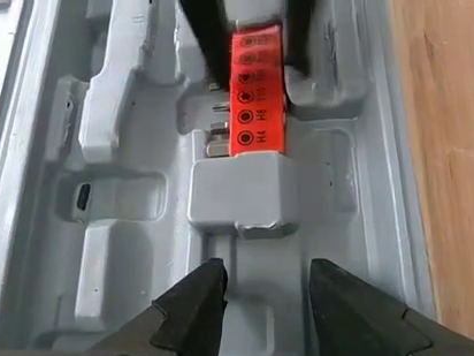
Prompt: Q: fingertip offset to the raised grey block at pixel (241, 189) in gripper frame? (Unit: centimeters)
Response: Left by 0.8 centimeters / up by 2.5 centimeters / forward by 0.4 centimeters.

